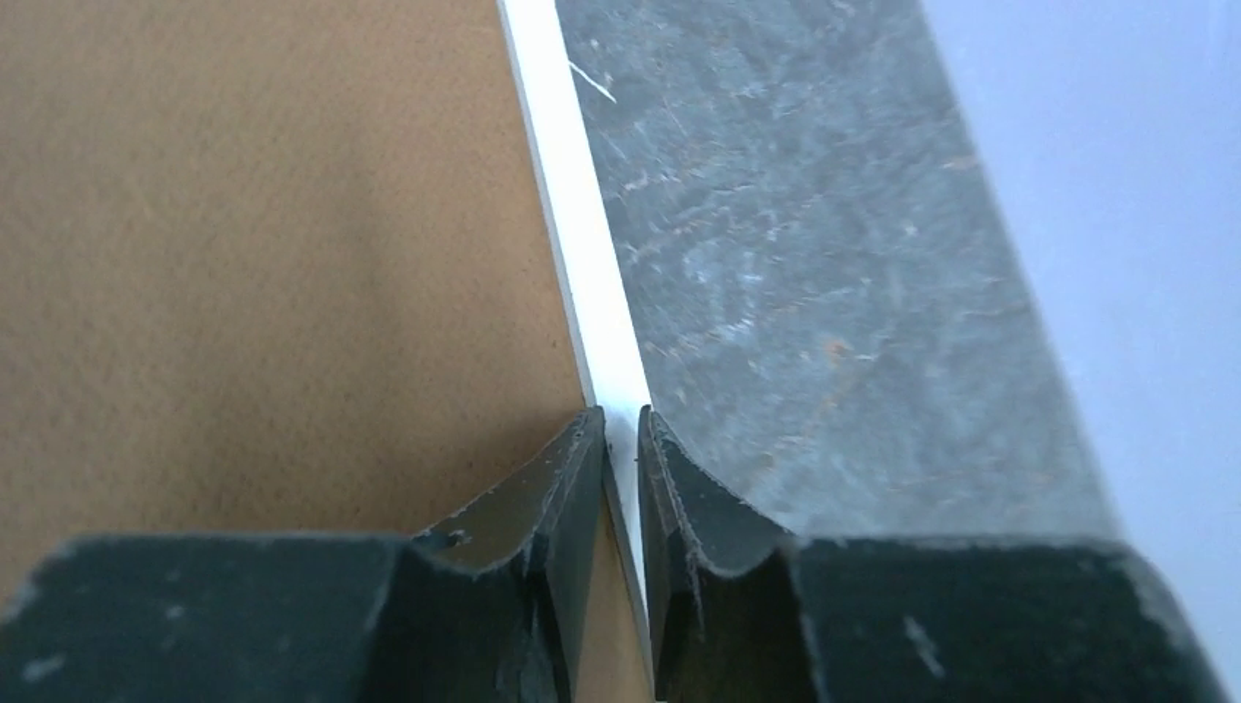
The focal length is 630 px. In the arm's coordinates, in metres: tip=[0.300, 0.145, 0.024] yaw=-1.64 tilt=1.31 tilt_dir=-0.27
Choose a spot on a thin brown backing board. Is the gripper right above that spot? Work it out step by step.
Thin brown backing board: pixel (286, 352)
Spot straight below the gripper: (557, 442)
Offset right in the image ≈ -0.068 m
Offset up in the image ≈ 0.009 m
Image right, in the arm's axes = (cos(yaw), sin(yaw)) = (cos(-1.64), sin(-1.64)) = (-0.069, -0.998)
Image up, in the arm's axes = (-sin(yaw), cos(yaw)) = (0.998, -0.069)
Move = offset right × image right + offset up × image up = -0.068 × (-0.069, -0.998) + 0.009 × (0.998, -0.069) = (0.014, 0.067) m
Goal = tip + move = (0.300, 0.145) + (0.014, 0.067) = (0.314, 0.212) m
Length of the move = √(0.014² + 0.067²) = 0.068 m
Lined up (within 0.02 m)? 0.068 ≥ 0.02, so no
